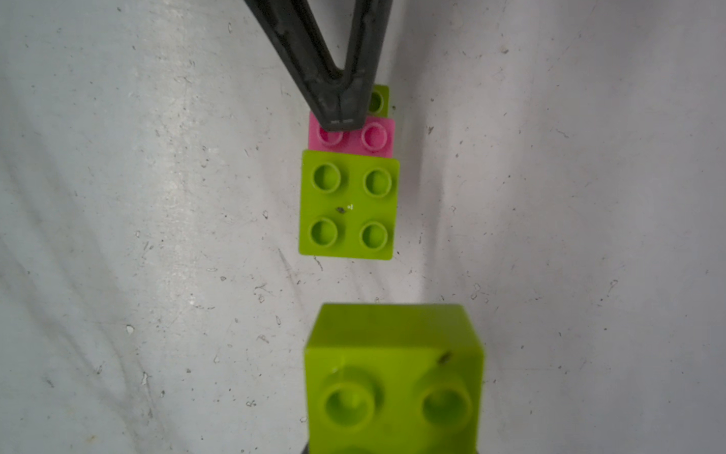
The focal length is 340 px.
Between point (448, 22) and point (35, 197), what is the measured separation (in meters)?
0.20

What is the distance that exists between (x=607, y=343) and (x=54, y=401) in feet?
0.99

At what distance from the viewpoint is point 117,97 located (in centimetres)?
16.0

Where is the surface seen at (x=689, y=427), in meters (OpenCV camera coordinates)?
(0.223, 0.127, 0.205)

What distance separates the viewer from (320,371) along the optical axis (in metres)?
0.06

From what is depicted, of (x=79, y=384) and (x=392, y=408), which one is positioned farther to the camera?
(x=79, y=384)

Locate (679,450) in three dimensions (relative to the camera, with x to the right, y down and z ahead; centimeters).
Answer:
(21.9, 14.3, 20.7)

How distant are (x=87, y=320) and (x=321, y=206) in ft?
0.45

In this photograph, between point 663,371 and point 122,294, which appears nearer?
point 122,294

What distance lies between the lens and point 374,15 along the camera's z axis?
101 mm

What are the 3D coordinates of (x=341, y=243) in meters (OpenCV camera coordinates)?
(-0.007, 0.006, 0.120)

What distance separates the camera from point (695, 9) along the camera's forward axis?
171 millimetres

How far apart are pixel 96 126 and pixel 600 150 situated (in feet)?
0.80

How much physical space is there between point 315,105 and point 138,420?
17.4 cm

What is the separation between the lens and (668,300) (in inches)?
7.55

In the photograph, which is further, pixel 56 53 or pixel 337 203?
pixel 56 53

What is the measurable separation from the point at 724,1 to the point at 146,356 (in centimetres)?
33.9

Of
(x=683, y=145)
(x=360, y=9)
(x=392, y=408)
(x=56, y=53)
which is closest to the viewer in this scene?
(x=392, y=408)

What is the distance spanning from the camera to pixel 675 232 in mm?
187

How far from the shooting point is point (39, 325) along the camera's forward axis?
16.9 cm

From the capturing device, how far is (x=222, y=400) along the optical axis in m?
0.18

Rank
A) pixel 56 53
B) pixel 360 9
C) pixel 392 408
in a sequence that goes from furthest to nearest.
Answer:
pixel 56 53 > pixel 360 9 > pixel 392 408

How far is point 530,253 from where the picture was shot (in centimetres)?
18.2
